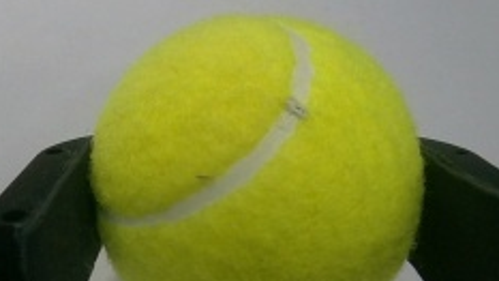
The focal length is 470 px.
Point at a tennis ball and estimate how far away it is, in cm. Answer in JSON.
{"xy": [255, 161], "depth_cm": 7.8}
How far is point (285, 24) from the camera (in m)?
0.089
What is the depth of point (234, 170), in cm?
7.9
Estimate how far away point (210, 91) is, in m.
0.082
